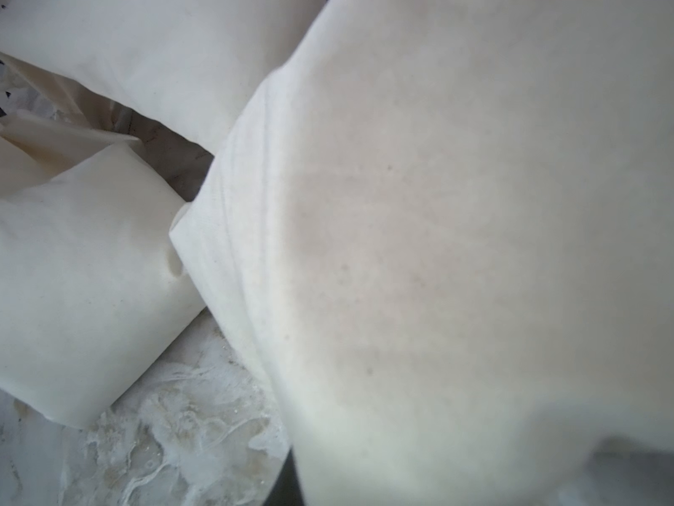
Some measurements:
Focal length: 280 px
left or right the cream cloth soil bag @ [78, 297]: left
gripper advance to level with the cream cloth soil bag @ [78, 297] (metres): 0.068
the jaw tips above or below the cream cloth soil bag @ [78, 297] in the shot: below
